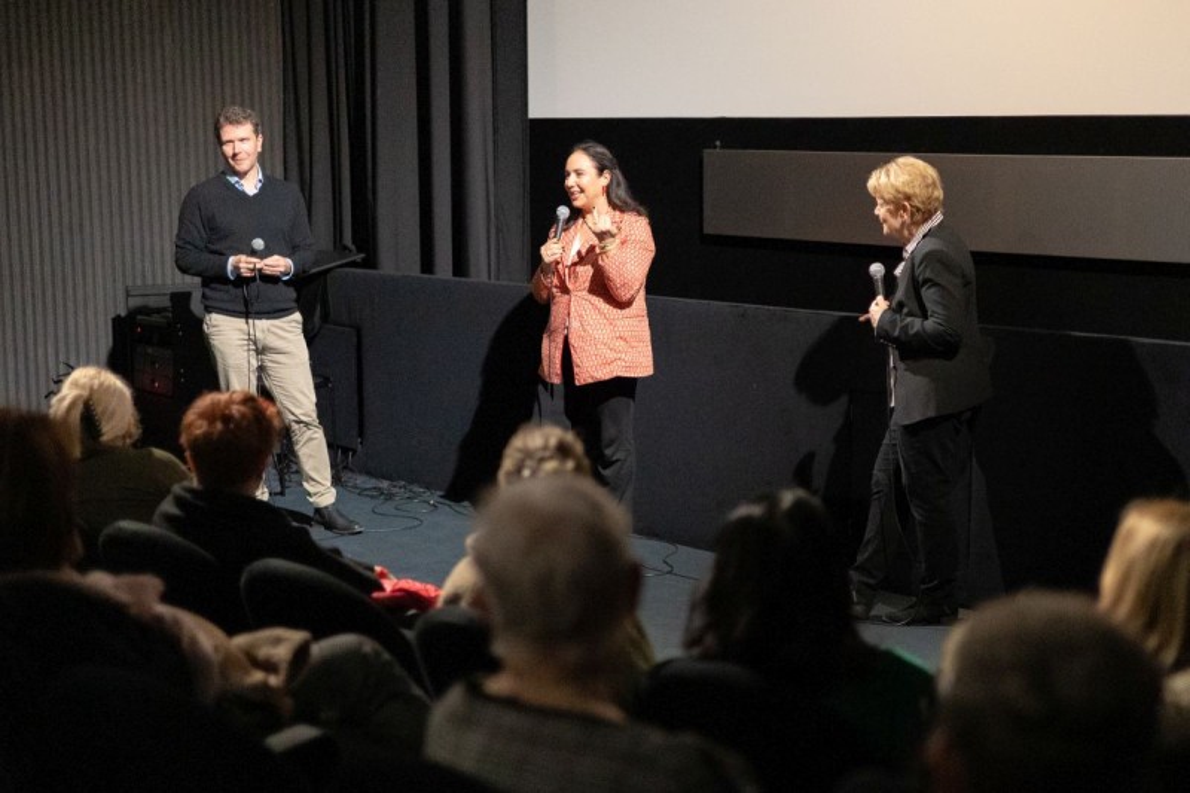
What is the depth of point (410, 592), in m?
3.227
